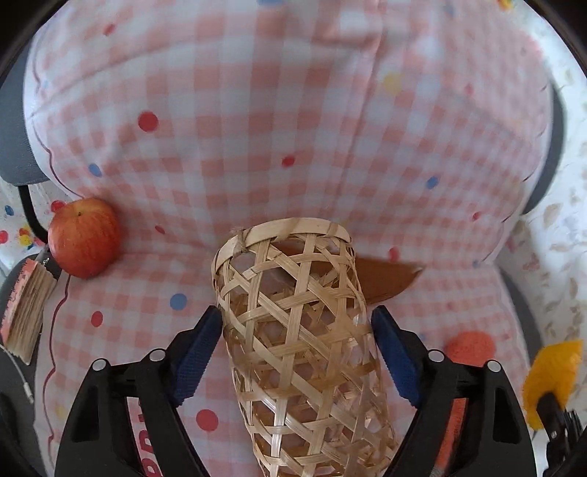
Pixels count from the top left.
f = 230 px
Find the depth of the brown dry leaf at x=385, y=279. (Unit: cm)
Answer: Around 17.9cm.
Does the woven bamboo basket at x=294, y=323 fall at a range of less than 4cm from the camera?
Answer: No.
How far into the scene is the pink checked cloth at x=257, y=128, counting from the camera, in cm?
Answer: Around 11.6cm.
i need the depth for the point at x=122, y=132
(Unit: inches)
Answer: Around 3.9in.
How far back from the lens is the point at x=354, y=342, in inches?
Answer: Around 3.6in.
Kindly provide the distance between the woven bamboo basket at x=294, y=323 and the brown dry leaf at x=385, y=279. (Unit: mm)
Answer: Around 119mm.
